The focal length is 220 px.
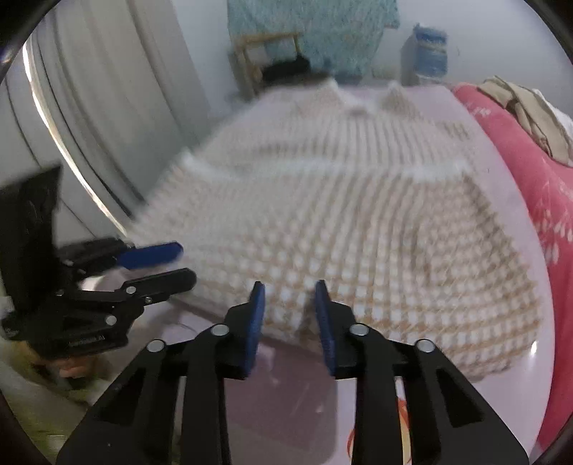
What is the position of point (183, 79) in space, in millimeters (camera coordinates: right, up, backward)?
(-763, 1097, -1159)

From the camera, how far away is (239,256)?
6.79 inches

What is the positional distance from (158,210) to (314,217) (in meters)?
0.220

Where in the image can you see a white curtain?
(107, 107)

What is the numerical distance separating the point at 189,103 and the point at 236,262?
5.430ft

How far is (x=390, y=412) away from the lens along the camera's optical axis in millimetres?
41

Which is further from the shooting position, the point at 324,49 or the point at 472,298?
the point at 324,49

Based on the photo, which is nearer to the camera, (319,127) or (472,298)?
(472,298)

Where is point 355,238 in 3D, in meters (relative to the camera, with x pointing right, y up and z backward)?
(0.048, -0.004, -0.164)

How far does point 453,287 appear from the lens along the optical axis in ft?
0.412

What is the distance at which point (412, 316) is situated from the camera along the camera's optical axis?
12.0 cm

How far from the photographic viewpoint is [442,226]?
0.522ft

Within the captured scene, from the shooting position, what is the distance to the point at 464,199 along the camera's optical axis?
0.536 ft

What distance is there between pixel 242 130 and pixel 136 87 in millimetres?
1342

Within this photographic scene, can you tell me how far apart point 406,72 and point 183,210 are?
6.233ft

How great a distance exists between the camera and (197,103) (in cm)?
132.0

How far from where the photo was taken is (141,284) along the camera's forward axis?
11.8 cm

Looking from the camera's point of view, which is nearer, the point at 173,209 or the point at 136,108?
the point at 173,209
